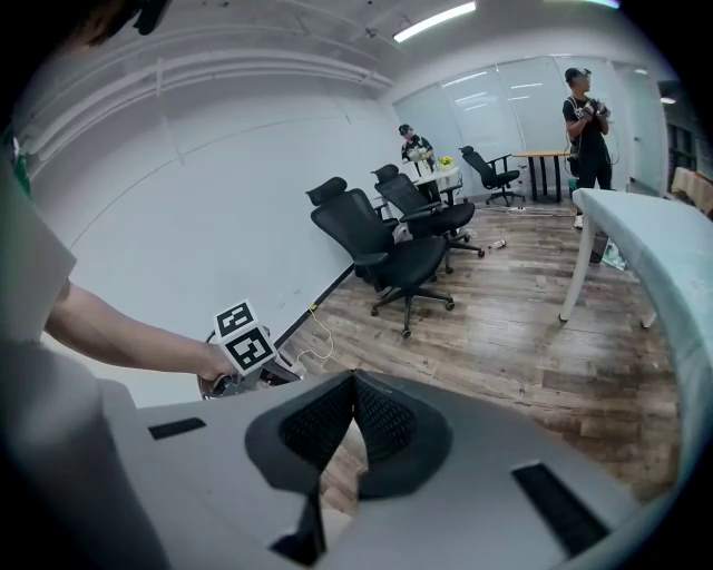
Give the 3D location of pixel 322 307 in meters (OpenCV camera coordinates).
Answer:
(-0.388, 0.223, 1.928)

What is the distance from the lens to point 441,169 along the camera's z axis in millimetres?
1555

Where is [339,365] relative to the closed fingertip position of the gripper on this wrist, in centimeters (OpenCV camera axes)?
(-11.8, 52.2, 108.4)

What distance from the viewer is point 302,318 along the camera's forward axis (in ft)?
6.108

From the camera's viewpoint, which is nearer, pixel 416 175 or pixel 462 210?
pixel 462 210

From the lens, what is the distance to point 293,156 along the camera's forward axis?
154.1 centimetres

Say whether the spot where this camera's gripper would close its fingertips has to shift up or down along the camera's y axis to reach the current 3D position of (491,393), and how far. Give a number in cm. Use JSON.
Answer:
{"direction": "down", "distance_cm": 46.1}

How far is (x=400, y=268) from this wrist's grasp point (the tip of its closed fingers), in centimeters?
94.4

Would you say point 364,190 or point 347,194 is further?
point 364,190

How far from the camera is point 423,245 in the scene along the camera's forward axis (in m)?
1.086

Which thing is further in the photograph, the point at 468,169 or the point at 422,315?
the point at 468,169

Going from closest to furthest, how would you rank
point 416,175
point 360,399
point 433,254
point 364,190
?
point 360,399, point 433,254, point 416,175, point 364,190

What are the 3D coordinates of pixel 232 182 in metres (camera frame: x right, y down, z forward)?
(-1.137, -0.983, 1.191)

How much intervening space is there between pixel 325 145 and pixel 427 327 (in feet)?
7.906

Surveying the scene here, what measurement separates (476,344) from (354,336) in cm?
88.5

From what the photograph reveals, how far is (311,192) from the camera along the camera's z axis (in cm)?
110.1

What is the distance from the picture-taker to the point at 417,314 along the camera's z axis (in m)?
1.243

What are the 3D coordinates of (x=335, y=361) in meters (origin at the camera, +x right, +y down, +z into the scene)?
(-0.155, 0.561, 1.237)

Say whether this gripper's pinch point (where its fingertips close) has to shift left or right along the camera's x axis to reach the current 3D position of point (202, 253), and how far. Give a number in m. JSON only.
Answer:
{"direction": "left", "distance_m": 1.303}

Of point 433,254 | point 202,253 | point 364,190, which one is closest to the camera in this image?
point 433,254

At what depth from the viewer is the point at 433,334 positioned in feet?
3.427

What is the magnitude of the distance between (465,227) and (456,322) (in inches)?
60.00

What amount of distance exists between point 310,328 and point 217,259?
1.107m

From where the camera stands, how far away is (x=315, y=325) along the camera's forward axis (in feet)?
5.617

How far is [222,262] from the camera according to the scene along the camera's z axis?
1.256 m

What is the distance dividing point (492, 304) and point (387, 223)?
4.468 feet

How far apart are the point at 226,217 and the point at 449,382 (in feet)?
6.761
